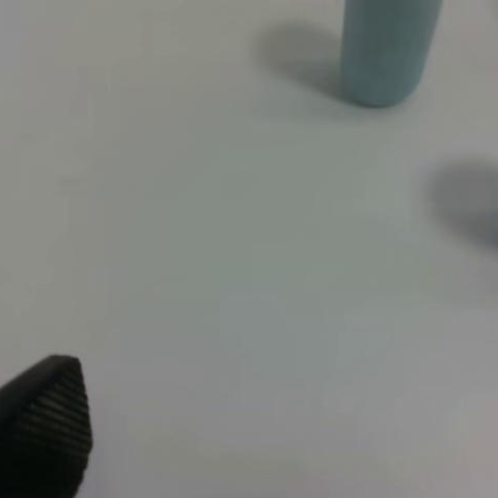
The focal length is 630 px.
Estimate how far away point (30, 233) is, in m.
0.377
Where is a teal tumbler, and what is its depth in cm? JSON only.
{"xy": [388, 33], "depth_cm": 39.8}
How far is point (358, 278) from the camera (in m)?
0.367
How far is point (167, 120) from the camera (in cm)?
44.5
